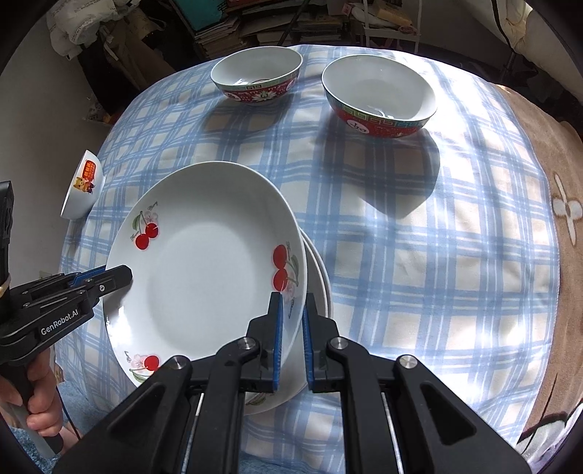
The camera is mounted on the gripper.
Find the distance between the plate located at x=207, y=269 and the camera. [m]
0.16 metres from the camera.
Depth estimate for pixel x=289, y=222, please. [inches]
Close to 5 inches.
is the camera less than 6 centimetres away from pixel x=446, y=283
No
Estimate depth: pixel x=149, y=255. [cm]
Pixel x=149, y=255 sits about 18 centimetres away.
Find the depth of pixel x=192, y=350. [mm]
Looks like 144 millimetres.
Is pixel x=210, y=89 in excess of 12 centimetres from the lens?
Yes
